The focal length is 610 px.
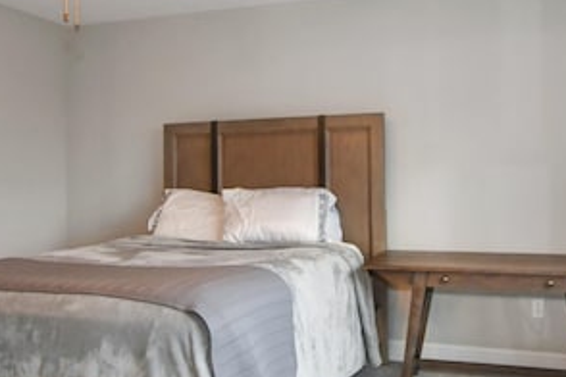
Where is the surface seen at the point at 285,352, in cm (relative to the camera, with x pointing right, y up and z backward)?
(1, -60, -227)

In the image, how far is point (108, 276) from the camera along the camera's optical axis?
7.15 feet

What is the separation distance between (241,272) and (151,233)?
5.68 feet

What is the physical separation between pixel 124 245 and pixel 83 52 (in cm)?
194

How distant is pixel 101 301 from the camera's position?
197 centimetres

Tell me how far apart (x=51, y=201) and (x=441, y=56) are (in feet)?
9.88

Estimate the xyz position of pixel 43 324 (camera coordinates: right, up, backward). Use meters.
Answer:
(-0.77, -0.43, -1.98)

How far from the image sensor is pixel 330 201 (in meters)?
3.70

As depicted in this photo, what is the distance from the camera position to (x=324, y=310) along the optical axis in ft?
9.10

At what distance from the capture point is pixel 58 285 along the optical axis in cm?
209

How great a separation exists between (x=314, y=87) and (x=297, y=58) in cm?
24

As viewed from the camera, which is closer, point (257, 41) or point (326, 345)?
point (326, 345)

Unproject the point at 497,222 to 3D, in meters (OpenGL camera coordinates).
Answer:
(1.29, -0.20, -3.68)

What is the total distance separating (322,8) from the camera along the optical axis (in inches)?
159

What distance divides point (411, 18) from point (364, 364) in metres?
2.12

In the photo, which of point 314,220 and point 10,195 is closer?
point 314,220

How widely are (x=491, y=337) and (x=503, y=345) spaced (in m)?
0.08

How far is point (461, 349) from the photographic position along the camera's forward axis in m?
3.80

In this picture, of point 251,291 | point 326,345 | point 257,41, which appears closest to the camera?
point 251,291

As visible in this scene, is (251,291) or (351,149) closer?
(251,291)

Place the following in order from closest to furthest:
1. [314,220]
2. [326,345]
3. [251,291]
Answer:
[251,291], [326,345], [314,220]

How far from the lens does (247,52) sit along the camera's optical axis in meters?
4.25

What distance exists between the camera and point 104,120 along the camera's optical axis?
467 centimetres
